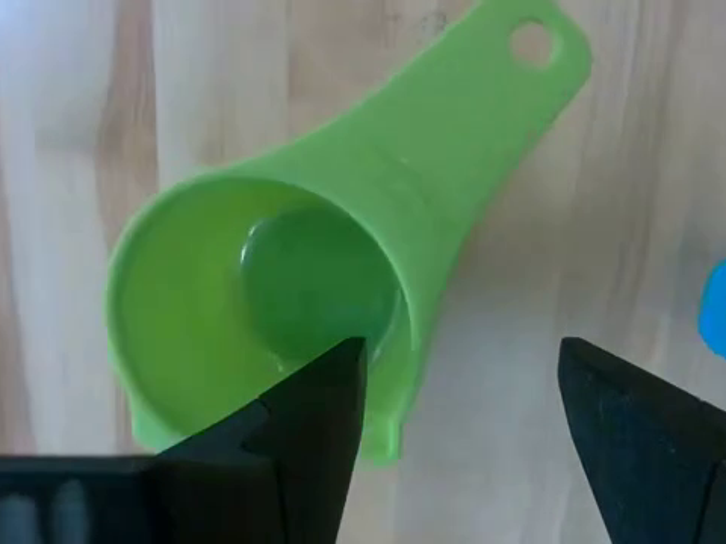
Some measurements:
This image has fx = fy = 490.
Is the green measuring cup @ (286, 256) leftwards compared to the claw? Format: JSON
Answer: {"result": true}
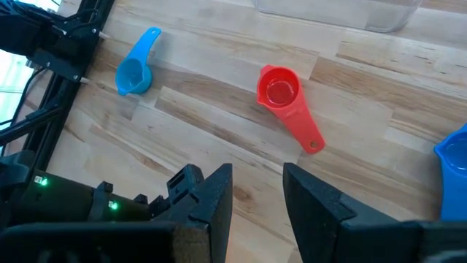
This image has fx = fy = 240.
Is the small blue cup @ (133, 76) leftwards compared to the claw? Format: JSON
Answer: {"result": true}
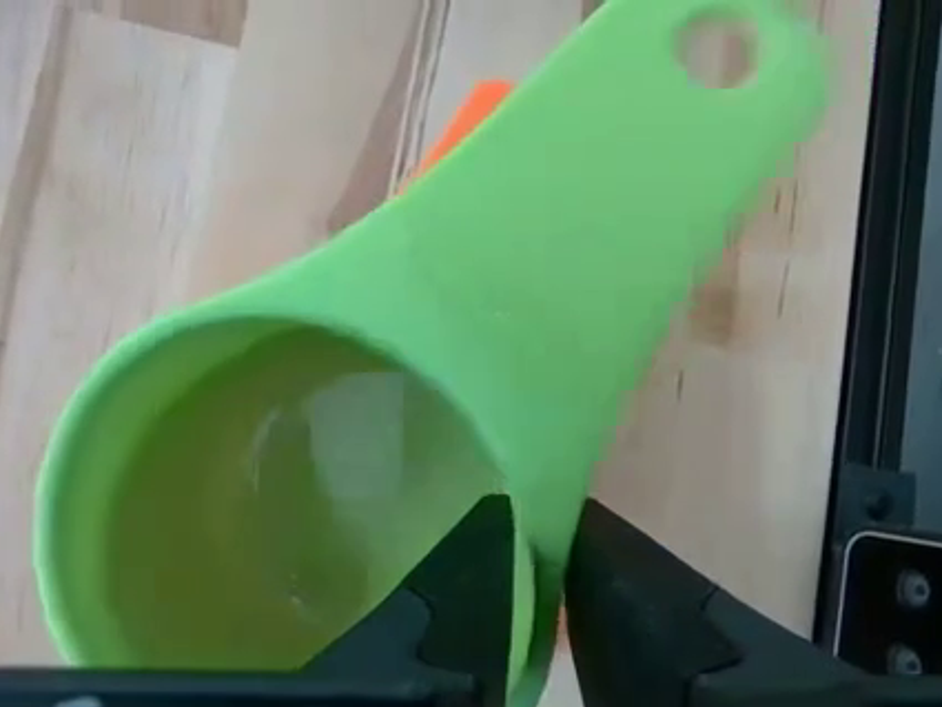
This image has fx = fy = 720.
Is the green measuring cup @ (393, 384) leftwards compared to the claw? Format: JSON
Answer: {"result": true}
